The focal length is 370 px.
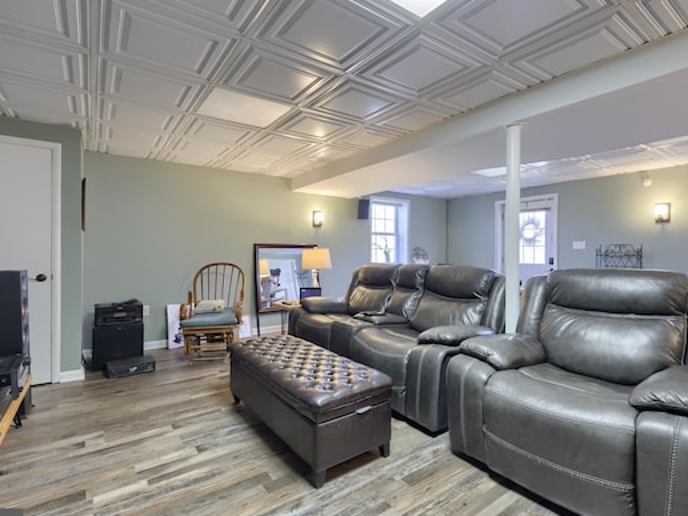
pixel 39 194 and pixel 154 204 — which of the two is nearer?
pixel 39 194

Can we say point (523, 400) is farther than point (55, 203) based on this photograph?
No

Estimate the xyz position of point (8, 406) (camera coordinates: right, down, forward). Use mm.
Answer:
(-1824, 805, 2118)

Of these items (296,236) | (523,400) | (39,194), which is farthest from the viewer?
(296,236)

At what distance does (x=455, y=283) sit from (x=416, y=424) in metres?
1.20

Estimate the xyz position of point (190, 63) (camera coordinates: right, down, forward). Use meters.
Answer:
(-0.93, -1.18, 2.29)

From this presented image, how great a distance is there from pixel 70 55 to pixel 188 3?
3.29ft

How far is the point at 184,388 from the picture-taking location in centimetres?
333

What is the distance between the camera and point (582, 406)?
1.60m

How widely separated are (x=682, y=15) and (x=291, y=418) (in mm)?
2859

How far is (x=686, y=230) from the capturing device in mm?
4689

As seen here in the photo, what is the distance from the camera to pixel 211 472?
6.83 feet

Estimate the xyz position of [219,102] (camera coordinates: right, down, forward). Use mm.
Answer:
(-942, -1187, 2866)

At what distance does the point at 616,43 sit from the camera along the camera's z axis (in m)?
2.00

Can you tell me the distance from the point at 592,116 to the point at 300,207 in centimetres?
405

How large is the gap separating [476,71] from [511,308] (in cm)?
171

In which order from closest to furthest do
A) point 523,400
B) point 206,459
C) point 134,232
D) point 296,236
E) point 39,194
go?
point 523,400 < point 206,459 < point 39,194 < point 134,232 < point 296,236

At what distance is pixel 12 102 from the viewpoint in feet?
9.61

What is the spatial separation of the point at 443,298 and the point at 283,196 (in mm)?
3215

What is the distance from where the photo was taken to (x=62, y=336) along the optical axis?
3516 millimetres

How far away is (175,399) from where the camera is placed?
3093mm

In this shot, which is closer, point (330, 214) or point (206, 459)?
point (206, 459)

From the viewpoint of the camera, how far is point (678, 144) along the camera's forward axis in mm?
3849
